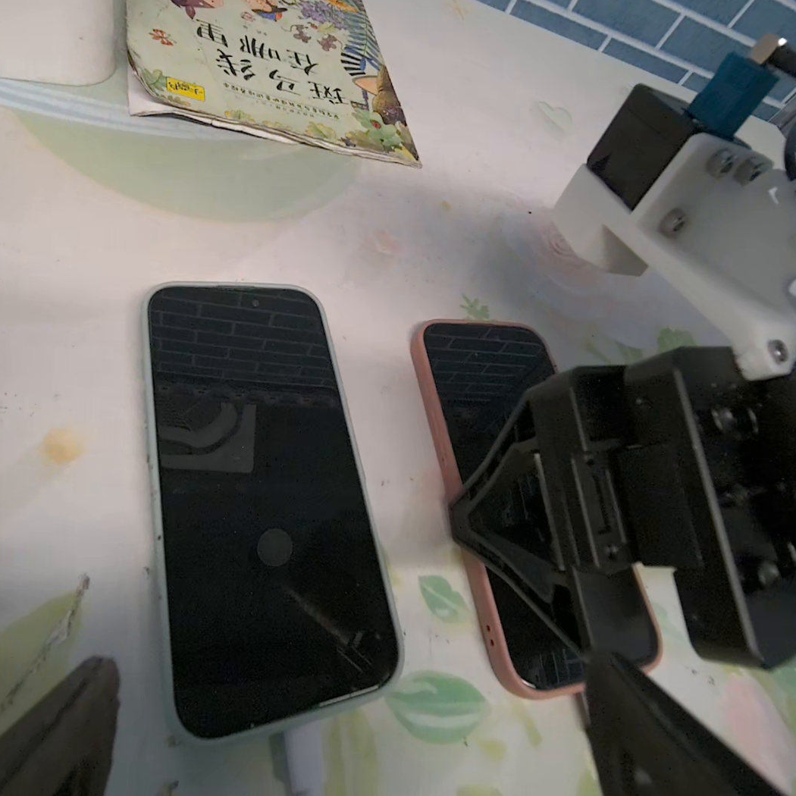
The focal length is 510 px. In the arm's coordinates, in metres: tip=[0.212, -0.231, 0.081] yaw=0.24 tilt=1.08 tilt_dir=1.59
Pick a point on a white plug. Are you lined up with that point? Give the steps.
White plug: at (303, 751)
Going straight down, the gripper lands at: (266, 685)
Offset right in the image ≈ 0.014 m
Offset up in the image ≈ -0.016 m
Image right, in the arm's axes = (cos(yaw), sin(yaw)) = (cos(0.24), sin(0.24)) = (0.971, 0.238)
Image up, in the arm's axes = (-sin(yaw), cos(yaw)) = (-0.238, 0.971)
Move = offset right × image right + offset up × image up = 0.014 × (0.971, 0.238) + (-0.016) × (-0.238, 0.971) = (0.017, -0.012) m
New position = tip + move = (0.212, -0.231) + (0.017, -0.012) = (0.229, -0.243) m
Length of the move = √(0.017² + (-0.012)²) = 0.021 m
Lined up (within 0.02 m)? 0.021 ≥ 0.02, so no
